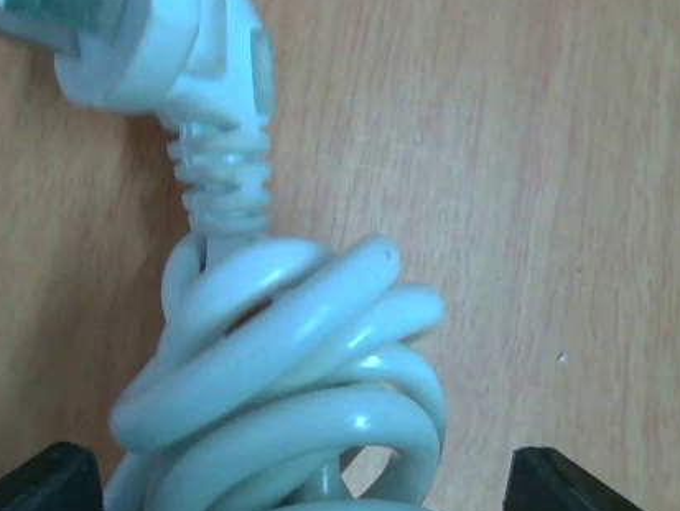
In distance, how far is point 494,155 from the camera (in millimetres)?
142

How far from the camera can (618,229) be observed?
153 mm

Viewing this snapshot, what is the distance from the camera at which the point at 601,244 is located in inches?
5.95

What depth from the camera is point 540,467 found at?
9.0 cm

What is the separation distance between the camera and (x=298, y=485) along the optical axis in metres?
0.087

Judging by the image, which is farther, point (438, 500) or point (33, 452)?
point (438, 500)

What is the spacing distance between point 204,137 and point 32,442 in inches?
2.39

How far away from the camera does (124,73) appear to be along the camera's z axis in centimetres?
8.3

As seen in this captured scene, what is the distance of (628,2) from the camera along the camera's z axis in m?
0.155

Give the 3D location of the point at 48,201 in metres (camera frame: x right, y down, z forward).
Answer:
(-0.051, -0.009, 0.109)

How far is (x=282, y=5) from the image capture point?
12.5 cm

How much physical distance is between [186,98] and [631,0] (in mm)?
117

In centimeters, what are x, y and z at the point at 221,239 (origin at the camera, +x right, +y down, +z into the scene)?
(-1.9, -0.3, 10.3)

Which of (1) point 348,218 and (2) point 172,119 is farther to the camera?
(1) point 348,218

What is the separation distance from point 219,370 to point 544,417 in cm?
8.9

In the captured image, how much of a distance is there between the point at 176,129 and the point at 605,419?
11.5 cm

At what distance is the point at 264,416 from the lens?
8.4 cm

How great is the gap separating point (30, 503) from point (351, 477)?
0.067 meters

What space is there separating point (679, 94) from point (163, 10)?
0.131m

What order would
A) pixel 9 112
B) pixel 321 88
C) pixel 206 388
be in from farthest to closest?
pixel 321 88, pixel 9 112, pixel 206 388

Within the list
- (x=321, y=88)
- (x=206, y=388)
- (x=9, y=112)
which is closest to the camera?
(x=206, y=388)

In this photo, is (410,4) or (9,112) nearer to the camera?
(9,112)

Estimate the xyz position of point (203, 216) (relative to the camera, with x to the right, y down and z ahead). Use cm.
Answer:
(-2.2, -0.6, 10.2)
